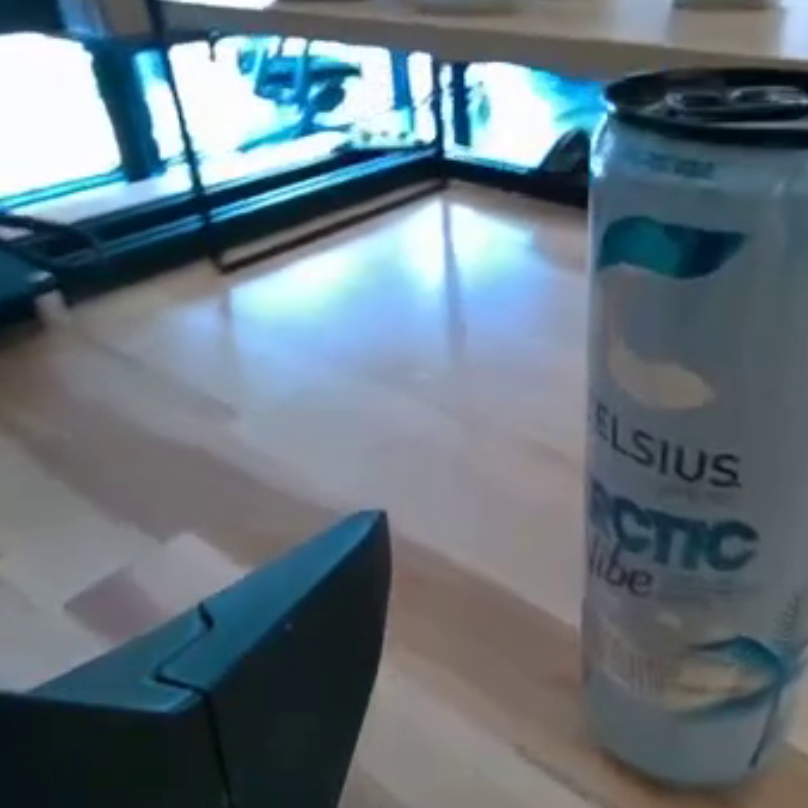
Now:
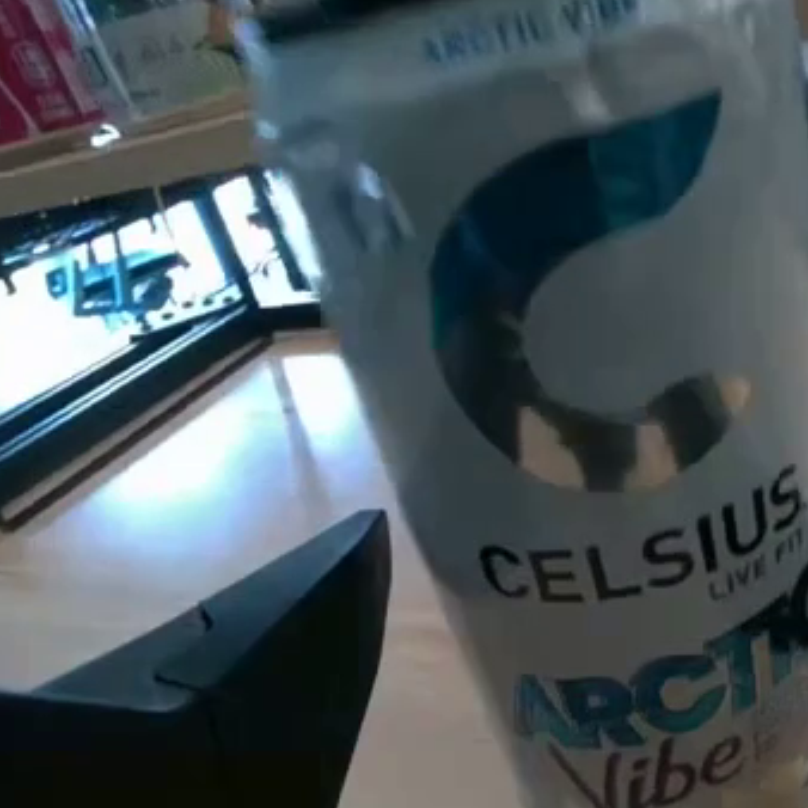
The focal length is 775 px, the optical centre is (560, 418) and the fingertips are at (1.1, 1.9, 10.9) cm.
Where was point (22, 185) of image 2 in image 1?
[326, 23]
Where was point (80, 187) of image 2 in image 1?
[357, 32]
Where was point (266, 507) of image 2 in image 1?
[418, 318]
